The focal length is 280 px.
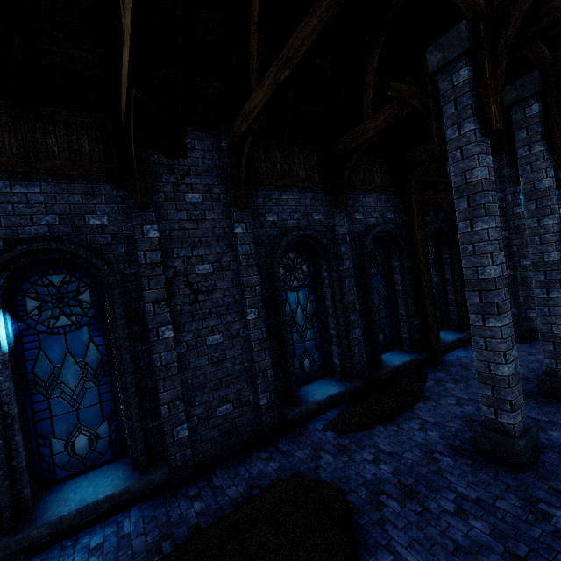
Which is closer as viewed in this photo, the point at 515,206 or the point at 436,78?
the point at 436,78

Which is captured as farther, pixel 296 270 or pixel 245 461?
pixel 296 270

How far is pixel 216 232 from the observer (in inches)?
239

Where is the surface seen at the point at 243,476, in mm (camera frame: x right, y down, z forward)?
(-713, 3749, 5367)

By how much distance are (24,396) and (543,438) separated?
30.2 feet

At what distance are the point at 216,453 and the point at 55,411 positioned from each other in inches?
119

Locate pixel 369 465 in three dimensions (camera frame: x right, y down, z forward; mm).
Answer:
(1639, 3416, 5168)

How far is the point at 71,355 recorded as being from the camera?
498 cm

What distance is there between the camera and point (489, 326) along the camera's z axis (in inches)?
186

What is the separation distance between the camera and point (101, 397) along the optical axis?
17.0 feet

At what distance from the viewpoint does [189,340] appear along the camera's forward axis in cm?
564

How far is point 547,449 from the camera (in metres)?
4.96

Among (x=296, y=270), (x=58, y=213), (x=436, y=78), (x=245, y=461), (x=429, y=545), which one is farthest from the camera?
(x=296, y=270)

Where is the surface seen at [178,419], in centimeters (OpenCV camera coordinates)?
(-196, 267, 539)

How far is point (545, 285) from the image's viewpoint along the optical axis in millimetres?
6367

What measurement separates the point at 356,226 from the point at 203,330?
5238 mm

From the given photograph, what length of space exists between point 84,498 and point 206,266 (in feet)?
14.2

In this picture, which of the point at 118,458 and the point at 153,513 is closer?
the point at 153,513

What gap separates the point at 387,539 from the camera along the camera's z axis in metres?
3.76

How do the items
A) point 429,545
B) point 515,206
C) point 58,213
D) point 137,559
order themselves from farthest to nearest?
point 515,206 → point 58,213 → point 137,559 → point 429,545

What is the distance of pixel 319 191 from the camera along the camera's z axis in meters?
7.62

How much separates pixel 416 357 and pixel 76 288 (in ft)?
29.6

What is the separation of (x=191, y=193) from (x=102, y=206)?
64.3 inches
